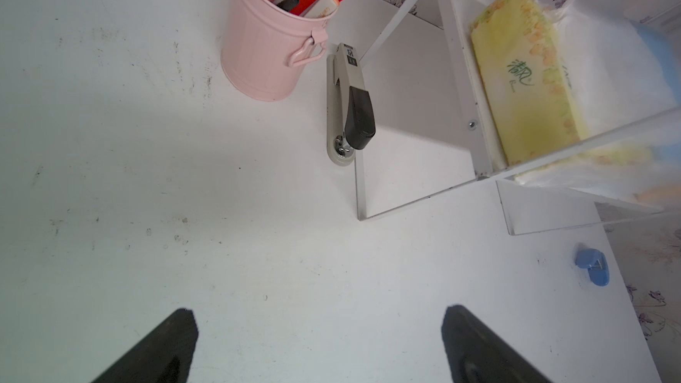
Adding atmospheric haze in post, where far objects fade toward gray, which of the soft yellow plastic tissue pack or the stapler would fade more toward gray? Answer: the stapler
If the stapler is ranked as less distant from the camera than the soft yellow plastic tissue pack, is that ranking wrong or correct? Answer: wrong
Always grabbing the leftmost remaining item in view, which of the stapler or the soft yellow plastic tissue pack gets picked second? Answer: the soft yellow plastic tissue pack
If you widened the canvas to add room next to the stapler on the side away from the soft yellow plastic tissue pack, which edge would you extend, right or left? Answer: left
